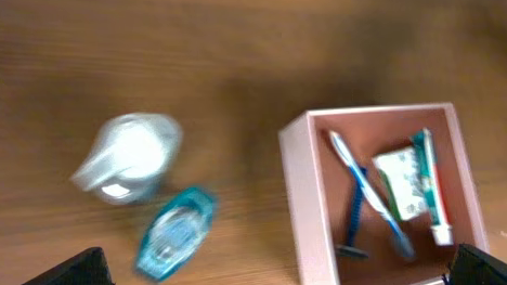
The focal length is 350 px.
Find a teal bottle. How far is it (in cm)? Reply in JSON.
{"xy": [174, 231], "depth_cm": 21.8}
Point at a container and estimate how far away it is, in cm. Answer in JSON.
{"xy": [303, 229], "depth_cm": 39.1}
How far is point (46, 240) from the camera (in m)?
0.344
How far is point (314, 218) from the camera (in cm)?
35.6
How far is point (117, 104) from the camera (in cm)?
39.3
